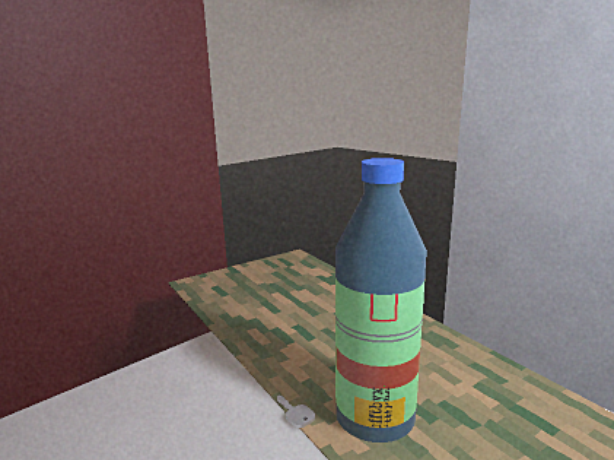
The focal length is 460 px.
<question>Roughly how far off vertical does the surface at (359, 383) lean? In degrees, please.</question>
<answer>about 0°</answer>
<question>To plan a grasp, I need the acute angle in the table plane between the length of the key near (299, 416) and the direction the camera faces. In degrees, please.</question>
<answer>about 38°</answer>
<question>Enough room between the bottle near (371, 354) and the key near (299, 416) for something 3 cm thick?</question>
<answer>no</answer>
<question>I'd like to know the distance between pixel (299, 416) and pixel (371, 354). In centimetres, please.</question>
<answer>about 10 cm</answer>
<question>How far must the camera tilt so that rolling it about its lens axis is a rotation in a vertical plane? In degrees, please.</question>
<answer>about 18°</answer>
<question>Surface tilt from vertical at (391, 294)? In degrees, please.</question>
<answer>about 0°</answer>
